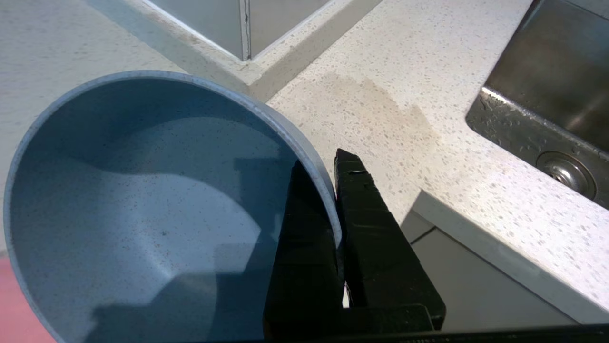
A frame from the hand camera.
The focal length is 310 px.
Q1. How far into the scene is the blue-grey bowl at [142, 209], counting from the camera?
A1. Somewhere near 16.8 centimeters.

Q2. I want to know how far the speckled countertop at [381, 109] is from the camera.
A2. Estimated at 34.7 centimeters.

Q3. Based on this photo, what's the distance between the blue-grey bowl at [142, 209] and the speckled countertop at [381, 109]?
A3. It's about 26.6 centimeters.

Q4. Give the depth of the point at [284, 87] relative to the camera.
A4. That's 32.5 centimeters.

Q5. Which would the camera see as farther away: the point at [162, 210] or the point at [34, 95]?
A5. The point at [34, 95].

Q6. How long would a straight line from the point at [162, 210] to the point at [594, 277] be?
A6. Straight line: 38.4 centimeters.

Q7. Along the camera's optical axis, how much farther is the point at [486, 188] than the point at [173, 183]?
A7. Roughly 15.3 centimeters farther from the camera.

